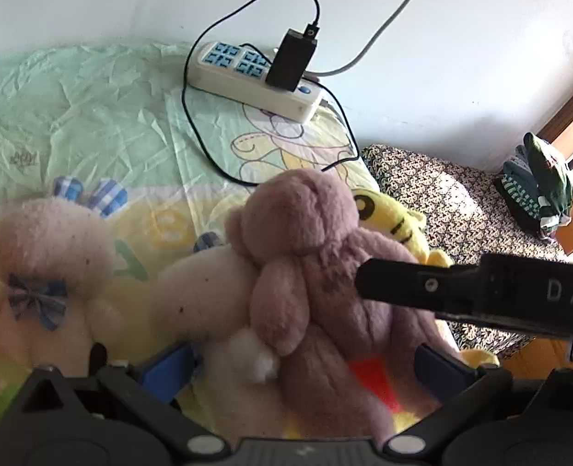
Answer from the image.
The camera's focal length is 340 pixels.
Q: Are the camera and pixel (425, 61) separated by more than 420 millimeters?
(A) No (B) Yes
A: (B) Yes
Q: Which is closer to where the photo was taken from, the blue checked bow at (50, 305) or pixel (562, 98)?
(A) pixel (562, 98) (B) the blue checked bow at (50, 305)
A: (B) the blue checked bow at (50, 305)
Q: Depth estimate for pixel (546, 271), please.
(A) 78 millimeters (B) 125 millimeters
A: (A) 78 millimeters
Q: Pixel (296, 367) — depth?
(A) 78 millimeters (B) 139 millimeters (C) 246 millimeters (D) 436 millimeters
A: (B) 139 millimeters
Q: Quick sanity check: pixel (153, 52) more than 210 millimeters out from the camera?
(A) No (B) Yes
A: (B) Yes
